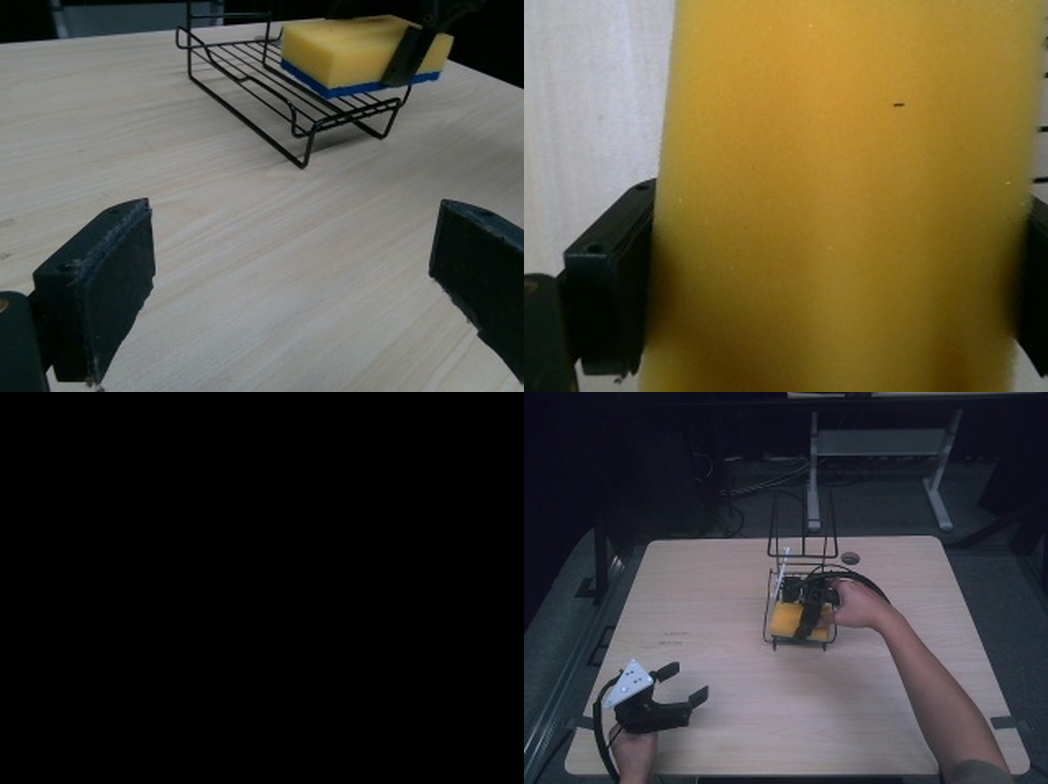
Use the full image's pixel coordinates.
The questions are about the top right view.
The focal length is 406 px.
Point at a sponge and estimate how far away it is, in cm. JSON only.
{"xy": [844, 133], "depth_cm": 6.2}
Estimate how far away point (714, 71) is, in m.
0.063
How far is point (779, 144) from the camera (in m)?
0.062
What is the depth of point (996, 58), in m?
0.063
